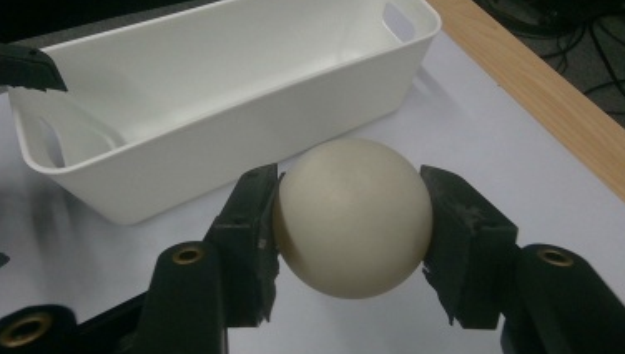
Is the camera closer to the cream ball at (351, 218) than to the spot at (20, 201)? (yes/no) yes
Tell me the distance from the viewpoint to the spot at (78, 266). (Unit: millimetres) Estimated at 255 mm.
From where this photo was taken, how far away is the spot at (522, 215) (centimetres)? The spot at (522, 215) sits about 29.7 cm away.
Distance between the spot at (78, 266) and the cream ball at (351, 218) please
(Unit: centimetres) ~25.2 cm
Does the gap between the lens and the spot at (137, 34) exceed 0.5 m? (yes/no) no
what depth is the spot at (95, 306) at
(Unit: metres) Around 0.242 m.
